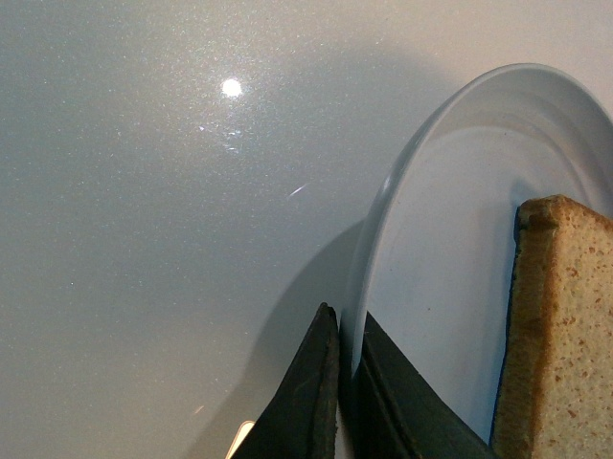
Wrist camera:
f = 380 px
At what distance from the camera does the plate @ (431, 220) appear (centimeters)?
12.8 centimeters
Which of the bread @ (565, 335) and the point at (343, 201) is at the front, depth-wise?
The bread @ (565, 335)
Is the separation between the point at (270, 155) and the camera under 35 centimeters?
Yes
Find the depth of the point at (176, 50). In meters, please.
0.170 meters
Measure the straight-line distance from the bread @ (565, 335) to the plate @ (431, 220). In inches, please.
2.5 inches
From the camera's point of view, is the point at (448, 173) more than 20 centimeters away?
No
